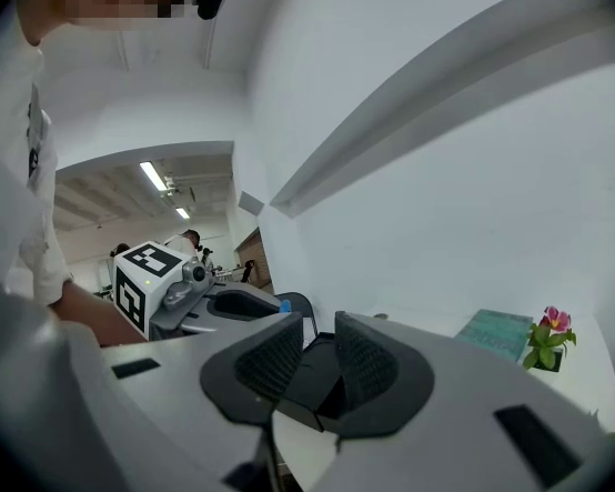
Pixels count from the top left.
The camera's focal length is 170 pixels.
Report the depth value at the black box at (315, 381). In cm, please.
Maybe 31.8 cm.

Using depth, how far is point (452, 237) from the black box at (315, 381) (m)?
0.518 m or so.

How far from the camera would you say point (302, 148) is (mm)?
Roughly 669 mm from the viewpoint.

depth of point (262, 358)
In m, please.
Its depth is about 0.071 m.

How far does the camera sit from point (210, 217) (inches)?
Its depth is about 197.1 in.

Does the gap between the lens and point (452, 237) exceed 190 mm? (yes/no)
Yes

